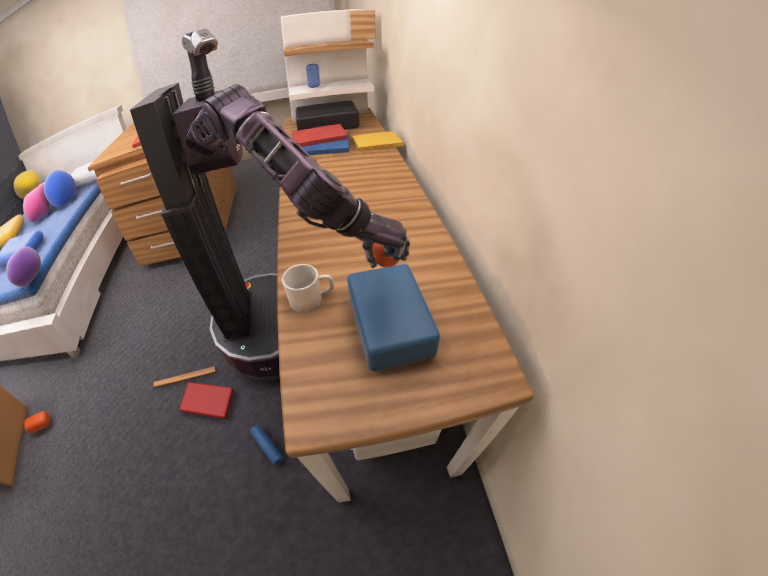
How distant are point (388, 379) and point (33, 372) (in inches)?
100.19

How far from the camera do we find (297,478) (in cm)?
123.4

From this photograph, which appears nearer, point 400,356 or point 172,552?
point 400,356

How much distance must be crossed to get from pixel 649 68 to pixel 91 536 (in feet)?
7.655

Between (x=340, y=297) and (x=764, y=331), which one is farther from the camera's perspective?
(x=340, y=297)

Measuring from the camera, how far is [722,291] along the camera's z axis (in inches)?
10.88

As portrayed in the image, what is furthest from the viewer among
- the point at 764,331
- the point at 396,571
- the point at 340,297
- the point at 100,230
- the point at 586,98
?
the point at 100,230

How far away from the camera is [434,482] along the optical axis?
122.7cm

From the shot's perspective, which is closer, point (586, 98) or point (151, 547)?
point (586, 98)

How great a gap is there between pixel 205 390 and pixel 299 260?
95.5 cm

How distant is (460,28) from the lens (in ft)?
2.529

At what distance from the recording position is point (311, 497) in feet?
3.873

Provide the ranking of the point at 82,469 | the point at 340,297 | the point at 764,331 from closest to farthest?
the point at 764,331, the point at 340,297, the point at 82,469

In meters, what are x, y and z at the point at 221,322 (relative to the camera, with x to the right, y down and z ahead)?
(-0.684, 0.145, 1.337)

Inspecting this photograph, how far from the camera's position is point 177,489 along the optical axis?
3.740ft

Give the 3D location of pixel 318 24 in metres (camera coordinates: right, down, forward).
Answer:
(-0.359, -1.445, 1.483)

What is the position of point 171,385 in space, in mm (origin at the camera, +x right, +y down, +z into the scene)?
(-1097, 503, 1498)

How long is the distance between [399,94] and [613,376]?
1.521m

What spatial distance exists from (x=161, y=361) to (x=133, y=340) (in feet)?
1.014

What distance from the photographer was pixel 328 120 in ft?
5.437

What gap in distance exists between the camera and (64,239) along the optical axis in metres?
1.572

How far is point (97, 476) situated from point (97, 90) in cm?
340.2

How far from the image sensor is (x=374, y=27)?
154.6cm
